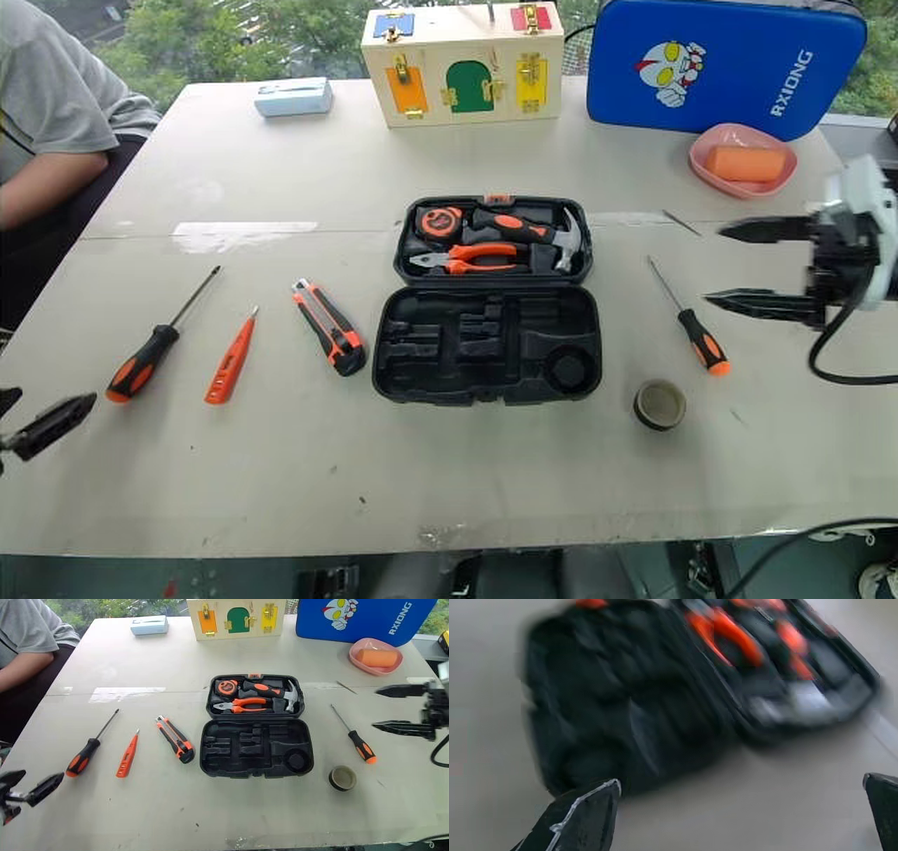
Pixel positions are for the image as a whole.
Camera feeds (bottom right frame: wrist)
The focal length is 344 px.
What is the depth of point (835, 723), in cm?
26.2
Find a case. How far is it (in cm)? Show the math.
Pixel: (696, 672)
Edge pixels: (527, 718), (820, 618)
Size in pixels = sqrt((820 - 527)**2 + (718 - 618)**2) = 310 px
Physical size ~ 27.9 cm
Distance from the camera = focal length * physical size / size in pixels = 344 * 27.9 / 310 = 31.0 cm
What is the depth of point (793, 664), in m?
0.29
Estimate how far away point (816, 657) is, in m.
0.30
